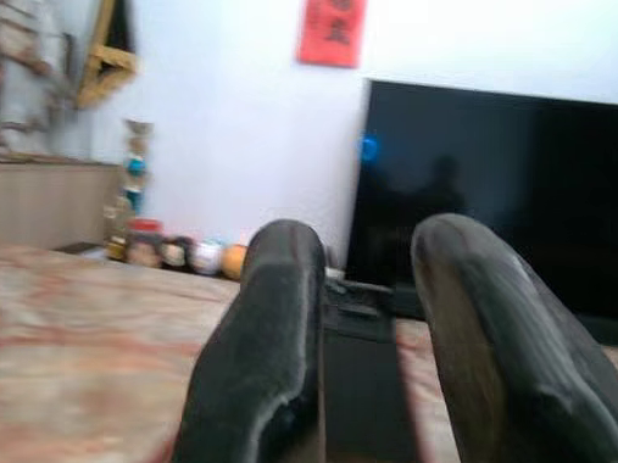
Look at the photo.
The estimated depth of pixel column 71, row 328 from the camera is five hundred seventy-seven millimetres.
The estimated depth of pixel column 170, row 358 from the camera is five hundred thirty millimetres.
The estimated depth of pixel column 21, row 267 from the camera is eight hundred sixty millimetres.
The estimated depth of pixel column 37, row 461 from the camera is three hundred nineteen millimetres.
